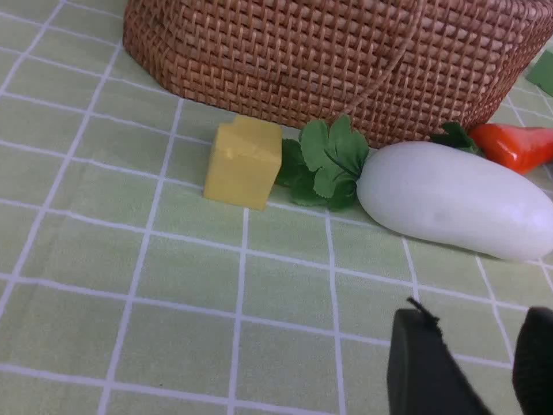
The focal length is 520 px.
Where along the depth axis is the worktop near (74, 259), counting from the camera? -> roughly 21.8 centimetres
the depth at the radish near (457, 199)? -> roughly 27.2 centimetres
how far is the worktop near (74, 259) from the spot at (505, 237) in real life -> roughly 22.2 centimetres
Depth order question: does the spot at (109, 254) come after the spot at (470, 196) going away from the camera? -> no
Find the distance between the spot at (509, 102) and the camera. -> roughly 47.4 centimetres
